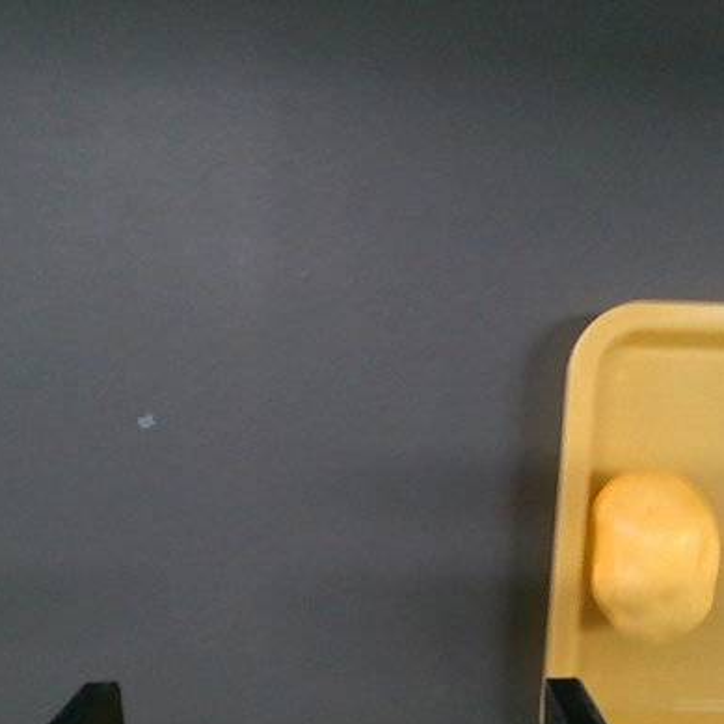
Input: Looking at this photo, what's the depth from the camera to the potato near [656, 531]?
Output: approx. 36.6 cm
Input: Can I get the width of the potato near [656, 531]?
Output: approx. 6.3 cm
